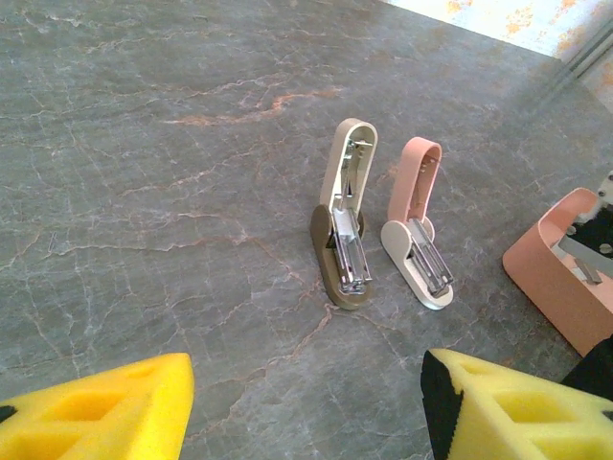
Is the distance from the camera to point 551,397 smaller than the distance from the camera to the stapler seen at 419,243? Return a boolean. True
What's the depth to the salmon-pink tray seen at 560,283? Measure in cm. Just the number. 26.6
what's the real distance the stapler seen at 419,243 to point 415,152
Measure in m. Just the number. 0.062
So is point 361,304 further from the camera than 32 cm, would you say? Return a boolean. False
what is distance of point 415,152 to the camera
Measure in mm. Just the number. 232
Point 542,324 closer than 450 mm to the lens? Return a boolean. True
